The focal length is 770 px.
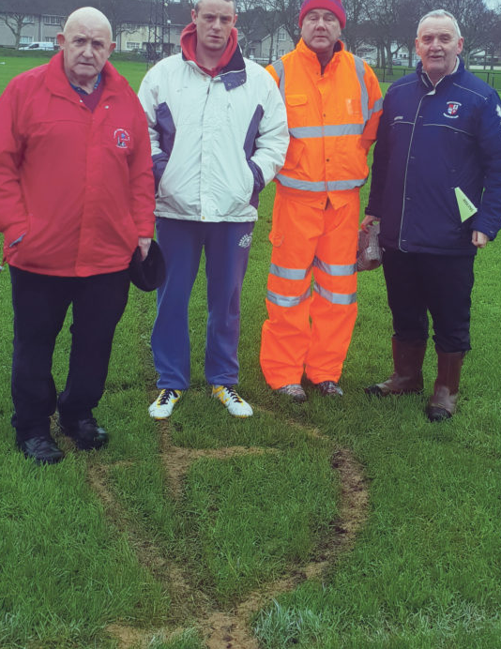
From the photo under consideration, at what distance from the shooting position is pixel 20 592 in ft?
8.78

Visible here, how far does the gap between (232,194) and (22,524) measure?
193cm

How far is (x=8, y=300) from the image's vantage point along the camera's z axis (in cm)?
610

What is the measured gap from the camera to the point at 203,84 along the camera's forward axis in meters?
3.92

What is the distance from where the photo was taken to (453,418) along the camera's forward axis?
435 cm

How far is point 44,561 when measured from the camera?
286 centimetres

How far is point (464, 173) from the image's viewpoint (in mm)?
4116

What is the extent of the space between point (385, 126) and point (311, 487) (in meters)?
2.06

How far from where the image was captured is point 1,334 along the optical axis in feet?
17.5

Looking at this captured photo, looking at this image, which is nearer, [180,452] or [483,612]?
[483,612]

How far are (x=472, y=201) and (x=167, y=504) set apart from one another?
7.43 feet

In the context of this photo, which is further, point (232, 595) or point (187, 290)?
point (187, 290)

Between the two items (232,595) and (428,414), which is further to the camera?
(428,414)

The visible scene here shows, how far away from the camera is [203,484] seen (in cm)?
352

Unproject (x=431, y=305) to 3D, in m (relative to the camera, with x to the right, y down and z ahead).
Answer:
(1.02, -0.11, 4.39)

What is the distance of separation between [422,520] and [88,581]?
144 centimetres

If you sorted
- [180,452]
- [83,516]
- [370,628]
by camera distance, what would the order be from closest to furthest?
[370,628] < [83,516] < [180,452]

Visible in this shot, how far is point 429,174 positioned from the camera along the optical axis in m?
4.12

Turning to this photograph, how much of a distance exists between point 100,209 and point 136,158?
334 millimetres

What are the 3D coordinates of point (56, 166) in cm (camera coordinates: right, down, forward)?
(-82, -67, 324)

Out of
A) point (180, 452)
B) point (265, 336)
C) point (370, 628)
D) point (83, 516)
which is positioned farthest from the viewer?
point (265, 336)

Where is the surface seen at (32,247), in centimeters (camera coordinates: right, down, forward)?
(-93, -33, 327)

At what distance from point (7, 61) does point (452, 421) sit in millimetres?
53589
